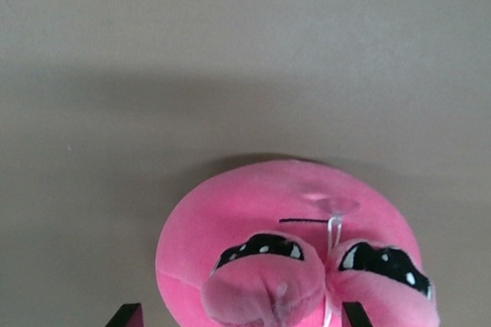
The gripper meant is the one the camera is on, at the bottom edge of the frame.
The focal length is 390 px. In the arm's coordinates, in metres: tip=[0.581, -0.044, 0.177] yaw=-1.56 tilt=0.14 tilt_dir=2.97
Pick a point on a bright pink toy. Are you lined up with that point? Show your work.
Bright pink toy: pixel (276, 241)
Going straight down, the gripper lands at: (246, 282)
Error right in the image ≈ 0.015 m
Error up in the image ≈ 0.011 m
Image right, in the arm's axes = (cos(yaw), sin(yaw)) = (cos(-1.56), sin(-1.56)) = (0.011, -1.000)
Image up, in the arm's axes = (-sin(yaw), cos(yaw)) = (1.000, 0.011)
Move = error right * image right + error up * image up = 0.015 * (0.011, -1.000) + 0.011 * (1.000, 0.011) = (0.011, -0.015) m
New position = tip + move = (0.581, -0.044) + (0.011, -0.015) = (0.592, -0.059) m
Distance to move = sqrt(0.011^2 + (-0.015)^2) = 0.019 m
Lined up (within 0.02 m)? 0.019 < 0.02, so yes
